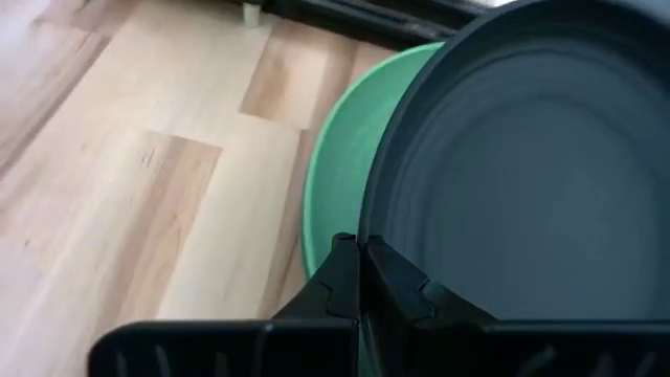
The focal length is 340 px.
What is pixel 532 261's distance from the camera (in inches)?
5.50

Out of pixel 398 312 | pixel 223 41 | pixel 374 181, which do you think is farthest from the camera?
pixel 223 41

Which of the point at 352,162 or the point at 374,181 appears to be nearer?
the point at 374,181

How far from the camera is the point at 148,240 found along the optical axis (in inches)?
6.74

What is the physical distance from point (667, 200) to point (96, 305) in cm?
26.6

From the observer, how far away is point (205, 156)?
0.201m

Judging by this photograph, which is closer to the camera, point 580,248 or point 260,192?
point 580,248

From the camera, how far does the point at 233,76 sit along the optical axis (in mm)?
235

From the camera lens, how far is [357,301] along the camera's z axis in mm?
66

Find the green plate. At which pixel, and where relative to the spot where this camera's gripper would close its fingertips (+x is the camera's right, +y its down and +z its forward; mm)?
(341,179), offset (-6, -24, 67)

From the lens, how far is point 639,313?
0.488 feet

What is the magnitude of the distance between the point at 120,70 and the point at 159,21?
0.054 m

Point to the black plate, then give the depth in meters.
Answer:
(522, 157), 0.142 meters

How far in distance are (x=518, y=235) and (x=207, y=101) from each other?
0.635 ft

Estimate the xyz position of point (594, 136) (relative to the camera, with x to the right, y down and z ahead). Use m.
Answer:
(0.117, -0.024, 0.150)

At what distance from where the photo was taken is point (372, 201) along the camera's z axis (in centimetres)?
10.9

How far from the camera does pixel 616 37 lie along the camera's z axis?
0.143 metres

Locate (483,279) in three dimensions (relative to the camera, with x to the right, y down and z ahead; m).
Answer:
(0.060, 0.035, 0.135)

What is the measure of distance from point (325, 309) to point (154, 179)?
162mm
